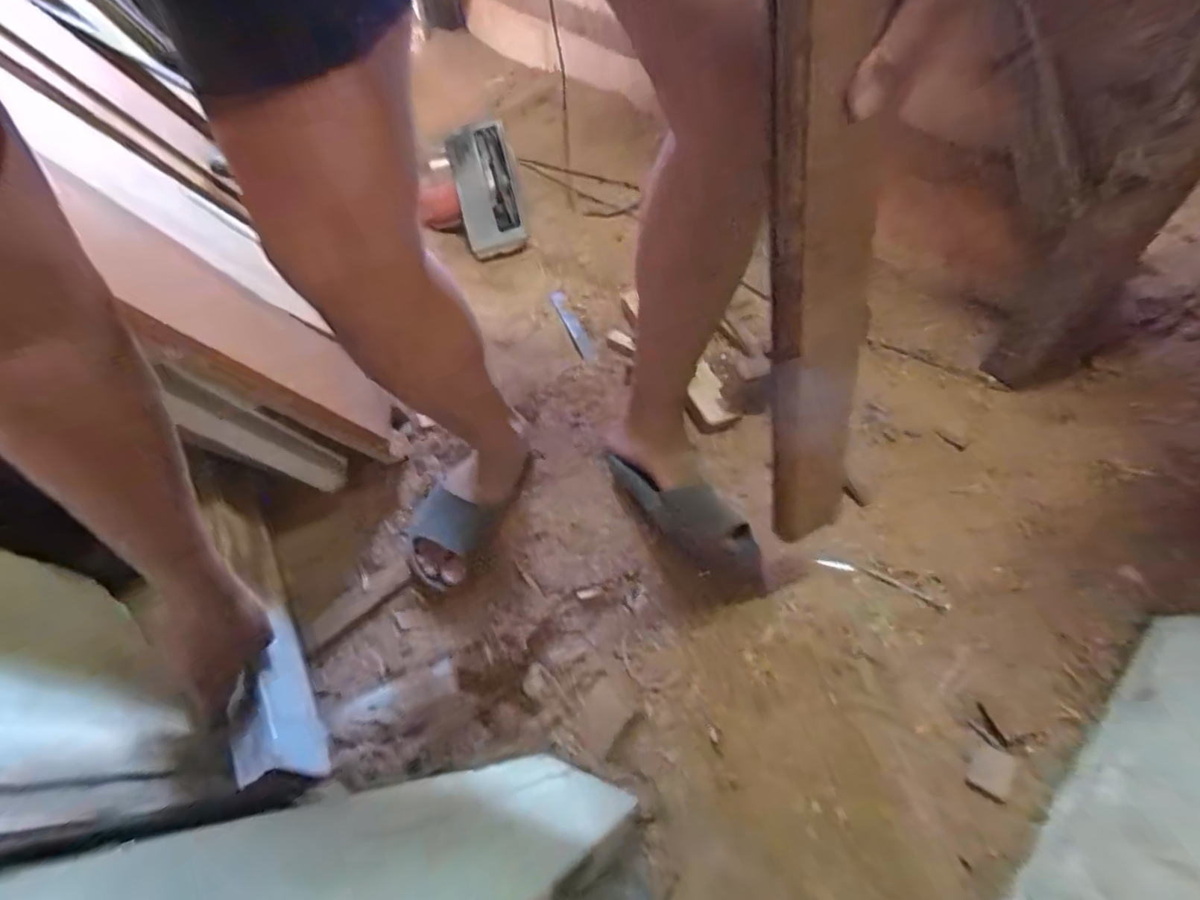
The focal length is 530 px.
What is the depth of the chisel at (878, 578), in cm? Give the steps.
Opposite edges: (816, 558), (949, 608)
Physical span ≈ 18.2 cm
Span in pixels = √((949 − 816)² + (608 − 558)²) = 142 px
Distance = focal length × physical span / span in pixels = 530 × 18.2 / 142 = 67.9 cm
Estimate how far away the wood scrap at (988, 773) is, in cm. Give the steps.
Opposite edges: (967, 765), (1013, 785)
Physical span ≈ 5.3 cm
Span in pixels = √((1013 − 967)² + (785 − 765)²) = 50 px
Distance = focal length × physical span / span in pixels = 530 × 5.3 / 50 = 56.2 cm
